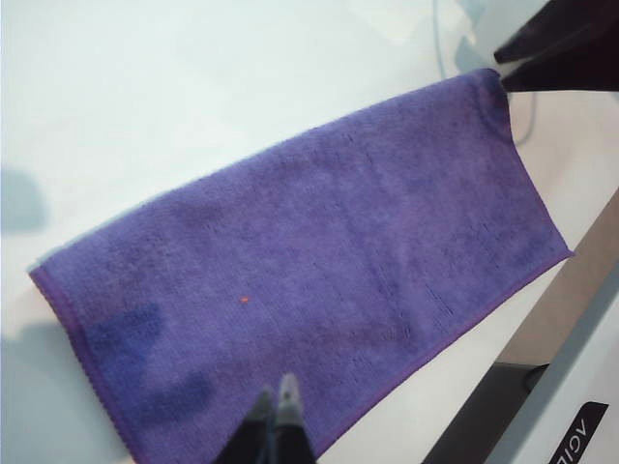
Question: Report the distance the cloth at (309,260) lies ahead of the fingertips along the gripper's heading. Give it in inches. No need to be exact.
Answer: Approximately 5 in.

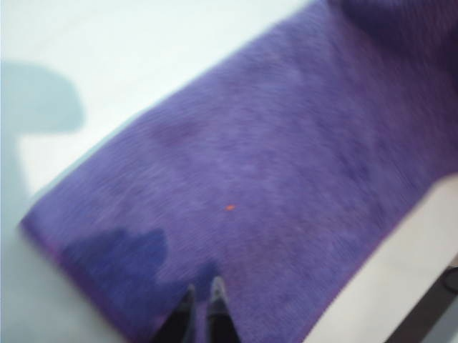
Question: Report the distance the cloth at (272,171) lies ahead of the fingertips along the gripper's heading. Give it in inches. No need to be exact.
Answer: Approximately 4 in.

